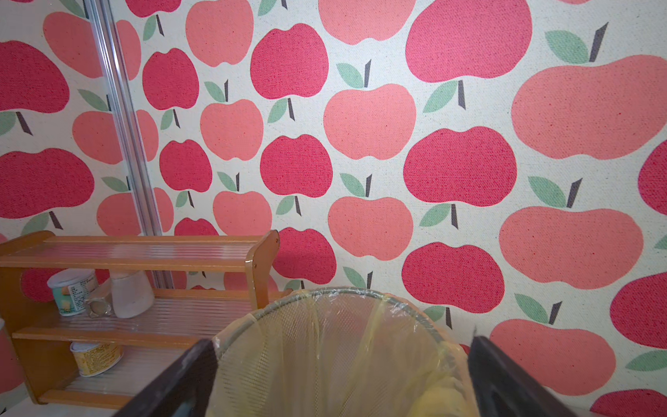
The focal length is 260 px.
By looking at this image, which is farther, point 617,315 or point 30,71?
point 30,71

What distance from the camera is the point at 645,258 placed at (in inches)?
15.99

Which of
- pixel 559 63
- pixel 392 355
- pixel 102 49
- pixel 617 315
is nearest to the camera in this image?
pixel 392 355

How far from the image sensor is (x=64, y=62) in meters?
0.64

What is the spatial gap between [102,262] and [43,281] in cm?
24.7

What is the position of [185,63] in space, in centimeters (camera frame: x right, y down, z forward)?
(-36.7, -33.7, 65.5)

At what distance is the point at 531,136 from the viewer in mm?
433

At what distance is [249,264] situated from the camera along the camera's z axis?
1.243 feet

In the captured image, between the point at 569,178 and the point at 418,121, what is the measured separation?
0.857ft

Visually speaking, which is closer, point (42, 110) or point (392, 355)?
point (392, 355)

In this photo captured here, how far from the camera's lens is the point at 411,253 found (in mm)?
555

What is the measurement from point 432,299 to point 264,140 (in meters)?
0.50

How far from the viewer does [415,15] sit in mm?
458

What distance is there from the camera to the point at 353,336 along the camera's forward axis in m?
0.35

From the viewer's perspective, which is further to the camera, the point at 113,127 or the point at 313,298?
the point at 113,127

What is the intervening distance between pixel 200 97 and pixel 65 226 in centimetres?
43.8

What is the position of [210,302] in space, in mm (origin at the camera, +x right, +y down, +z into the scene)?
(-257, 182, 559)

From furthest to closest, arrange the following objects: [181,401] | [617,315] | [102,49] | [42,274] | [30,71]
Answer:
[102,49]
[30,71]
[42,274]
[617,315]
[181,401]

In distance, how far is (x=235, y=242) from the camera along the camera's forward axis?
46.2cm

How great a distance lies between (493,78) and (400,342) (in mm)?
420

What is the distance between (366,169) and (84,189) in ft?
2.36

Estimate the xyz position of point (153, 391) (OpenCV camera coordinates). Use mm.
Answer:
(-48, 46, 73)

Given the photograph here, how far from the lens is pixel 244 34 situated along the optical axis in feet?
1.92
